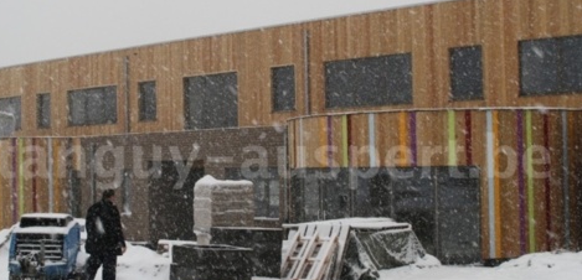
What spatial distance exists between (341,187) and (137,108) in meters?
11.9

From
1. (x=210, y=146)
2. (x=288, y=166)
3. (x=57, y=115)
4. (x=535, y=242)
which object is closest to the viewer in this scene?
(x=535, y=242)

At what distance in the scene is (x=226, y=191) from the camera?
18804mm

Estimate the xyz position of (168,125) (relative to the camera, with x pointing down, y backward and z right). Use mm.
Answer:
(-502, -27658, -4311)

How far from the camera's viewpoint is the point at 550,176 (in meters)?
18.5

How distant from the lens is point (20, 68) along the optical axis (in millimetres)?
32208

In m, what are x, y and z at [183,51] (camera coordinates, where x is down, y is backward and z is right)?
(-3.08, -27.47, -3.75)

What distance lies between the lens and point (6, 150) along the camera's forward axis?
26.8 m

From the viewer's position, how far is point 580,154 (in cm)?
1926

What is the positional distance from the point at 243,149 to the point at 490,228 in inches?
365

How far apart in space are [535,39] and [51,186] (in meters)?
16.9

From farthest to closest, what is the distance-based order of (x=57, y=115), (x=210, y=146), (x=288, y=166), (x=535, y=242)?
(x=57, y=115)
(x=210, y=146)
(x=288, y=166)
(x=535, y=242)

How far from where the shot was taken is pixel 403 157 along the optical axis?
1846 centimetres

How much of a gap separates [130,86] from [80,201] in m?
4.63

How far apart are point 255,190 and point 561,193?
374 inches

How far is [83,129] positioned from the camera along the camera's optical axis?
30.1 m

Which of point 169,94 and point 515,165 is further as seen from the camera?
point 169,94

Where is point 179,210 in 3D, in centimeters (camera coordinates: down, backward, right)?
(248, -2791, -396)

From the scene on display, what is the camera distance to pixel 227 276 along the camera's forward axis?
534 inches

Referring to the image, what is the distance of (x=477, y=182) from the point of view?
18.2m

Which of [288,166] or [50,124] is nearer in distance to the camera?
[288,166]

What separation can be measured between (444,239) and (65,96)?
18.0m
